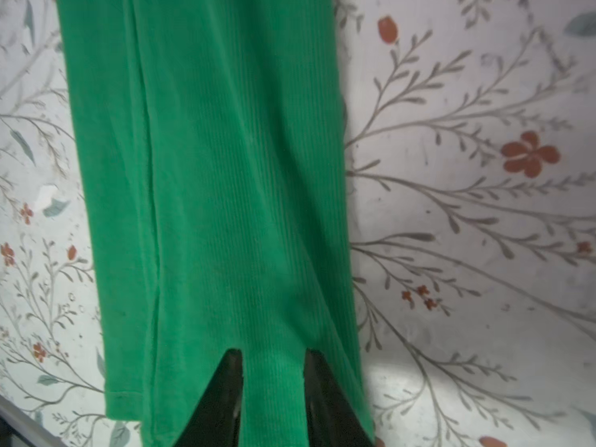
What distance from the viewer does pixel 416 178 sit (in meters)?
0.105

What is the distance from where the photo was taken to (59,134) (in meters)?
0.159

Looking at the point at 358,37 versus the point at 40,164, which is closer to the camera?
the point at 358,37

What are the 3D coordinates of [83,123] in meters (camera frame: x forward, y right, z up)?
(0.145, -0.126, 0.055)

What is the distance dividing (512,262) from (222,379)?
0.103m

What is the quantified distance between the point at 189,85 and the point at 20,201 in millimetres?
179

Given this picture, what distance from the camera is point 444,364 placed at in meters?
0.112

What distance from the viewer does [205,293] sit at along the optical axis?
129mm

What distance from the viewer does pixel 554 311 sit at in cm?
10.0

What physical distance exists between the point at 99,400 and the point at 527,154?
272 millimetres

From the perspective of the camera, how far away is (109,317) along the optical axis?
161 millimetres

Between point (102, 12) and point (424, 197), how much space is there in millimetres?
184

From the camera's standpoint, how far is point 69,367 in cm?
18.9

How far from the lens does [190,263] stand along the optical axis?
0.128m

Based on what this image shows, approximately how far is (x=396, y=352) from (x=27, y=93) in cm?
26.6

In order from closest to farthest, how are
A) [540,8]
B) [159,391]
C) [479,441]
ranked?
1. [540,8]
2. [479,441]
3. [159,391]

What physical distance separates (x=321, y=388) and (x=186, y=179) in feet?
0.314

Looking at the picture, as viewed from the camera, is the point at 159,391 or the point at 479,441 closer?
the point at 479,441

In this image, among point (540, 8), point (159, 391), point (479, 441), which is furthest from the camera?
point (159, 391)

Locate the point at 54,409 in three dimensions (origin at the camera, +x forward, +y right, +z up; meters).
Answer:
(0.202, -0.195, -0.139)

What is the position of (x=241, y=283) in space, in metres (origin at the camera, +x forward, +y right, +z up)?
(0.125, -0.027, -0.026)

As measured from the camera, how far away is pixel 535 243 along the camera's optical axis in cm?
9.8
